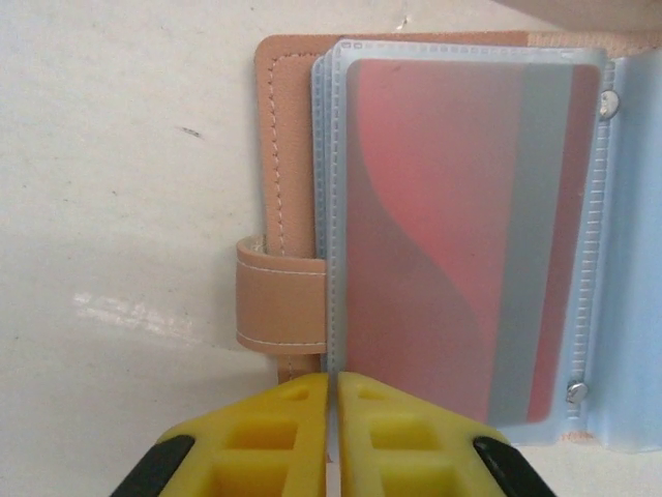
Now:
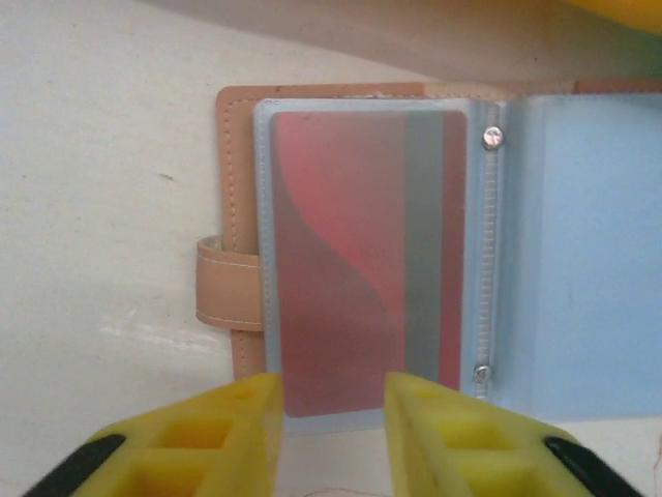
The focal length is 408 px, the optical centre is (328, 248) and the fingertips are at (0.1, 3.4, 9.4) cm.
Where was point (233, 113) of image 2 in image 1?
[279, 70]
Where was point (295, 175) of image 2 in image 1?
[376, 144]
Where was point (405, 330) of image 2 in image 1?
[496, 340]
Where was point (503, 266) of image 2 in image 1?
[609, 266]
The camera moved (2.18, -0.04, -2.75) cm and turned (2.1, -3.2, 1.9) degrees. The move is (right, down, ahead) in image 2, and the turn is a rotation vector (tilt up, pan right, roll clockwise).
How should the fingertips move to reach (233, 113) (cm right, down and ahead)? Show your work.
Same point in image 1: (279, 70)
Lens distortion: small
Without the rotation = (279, 70) rotated by (-2.1, 3.2, -1.9) degrees = (297, 90)
Disparity in x = 297 - 233 = 64 px
Pixels from centre = 297 - 328 = -31 px
Depth = (focal length * move right - pixels from centre * move ahead) / disparity = (408 * 2.18 - (-31) * (-2.75)) / 64 = (889.44 - 85.25) / 64 = 804.19 / 64 = 12.6 cm
Right of the camera = (x - centre x) * depth / focal length = (233 - 328) * 12.6 / 408 = -2.9 cm
Down from the camera = (y - centre y) * depth / focal length = (113 - 248) * 12.6 / 408 = -4.2 cm
Offset = (right, down, depth) - fingertips = (-2.9, -4.2, 12.6) - (0.1, 3.4, 9.4) = (-3.0, -7.6, 3.2) cm
Would the fingertips close on that exact spot? no
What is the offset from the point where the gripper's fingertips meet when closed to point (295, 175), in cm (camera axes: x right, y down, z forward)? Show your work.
Same point in image 1: (376, 144)
Lens distortion: small
Without the rotation = (376, 144) rotated by (-2.1, 3.2, -1.9) degrees = (396, 157)
Disparity in x = 396 - 295 = 101 px
Pixels from centre = 396 - 328 = 68 px
Depth = (focal length * move right - pixels from centre * move ahead) / disparity = (408 * 2.18 - 68 * (-2.75)) / 101 = (889.44 - (-187)) / 101 = 1076.44 / 101 = 10.7 cm
Right of the camera = (x - centre x) * depth / focal length = (295 - 328) * 10.7 / 408 = -0.9 cm
Down from the camera = (y - centre y) * depth / focal length = (175 - 248) * 10.7 / 408 = -1.9 cm
Offset = (right, down, depth) - fingertips = (-0.9, -1.9, 10.7) - (0.1, 3.4, 9.4) = (-1.0, -5.3, 1.3) cm
Would the fingertips close on that exact spot? no
